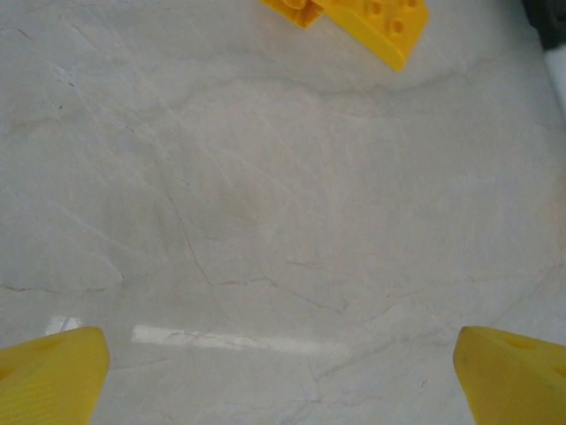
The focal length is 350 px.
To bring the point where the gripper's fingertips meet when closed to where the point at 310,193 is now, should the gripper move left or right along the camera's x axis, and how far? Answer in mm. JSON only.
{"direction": "right", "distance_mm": 19}

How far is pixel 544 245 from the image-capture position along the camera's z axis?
0.932 ft

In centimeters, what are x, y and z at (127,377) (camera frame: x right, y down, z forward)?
(-8.8, 9.6, 20.1)

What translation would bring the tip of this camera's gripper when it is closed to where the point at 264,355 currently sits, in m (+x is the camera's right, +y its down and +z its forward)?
(-0.009, 0.057, 0.132)

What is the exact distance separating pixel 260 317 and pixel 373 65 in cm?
17.2

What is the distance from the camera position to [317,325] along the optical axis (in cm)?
23.3

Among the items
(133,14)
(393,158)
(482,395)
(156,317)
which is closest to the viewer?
(482,395)

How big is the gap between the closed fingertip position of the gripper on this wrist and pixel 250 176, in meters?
0.12

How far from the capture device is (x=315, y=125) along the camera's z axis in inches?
8.19

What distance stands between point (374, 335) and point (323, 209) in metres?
0.10

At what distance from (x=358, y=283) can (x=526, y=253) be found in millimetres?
154

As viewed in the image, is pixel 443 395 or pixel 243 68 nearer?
pixel 243 68

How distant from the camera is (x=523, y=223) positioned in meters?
0.27

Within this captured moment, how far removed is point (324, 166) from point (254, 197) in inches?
1.88

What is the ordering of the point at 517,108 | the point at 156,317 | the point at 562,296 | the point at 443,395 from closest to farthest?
the point at 156,317 < the point at 517,108 < the point at 443,395 < the point at 562,296

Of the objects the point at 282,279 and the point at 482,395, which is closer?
the point at 482,395

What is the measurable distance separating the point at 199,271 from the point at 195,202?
0.04m

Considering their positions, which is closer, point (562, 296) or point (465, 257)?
point (465, 257)

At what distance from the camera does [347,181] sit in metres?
0.22

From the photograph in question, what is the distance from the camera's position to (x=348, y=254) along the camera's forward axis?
0.756ft

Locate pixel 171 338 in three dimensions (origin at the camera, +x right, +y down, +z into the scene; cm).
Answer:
(-6.3, 7.4, 20.4)

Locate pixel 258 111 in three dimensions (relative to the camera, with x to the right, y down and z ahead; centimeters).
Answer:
(-1.1, -5.8, 19.7)

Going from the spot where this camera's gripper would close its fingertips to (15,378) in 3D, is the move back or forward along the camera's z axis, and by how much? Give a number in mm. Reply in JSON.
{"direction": "back", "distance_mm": 29}

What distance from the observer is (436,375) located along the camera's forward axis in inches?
10.75

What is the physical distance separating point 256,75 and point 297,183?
0.216 ft

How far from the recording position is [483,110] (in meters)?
0.24

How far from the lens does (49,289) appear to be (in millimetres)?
181
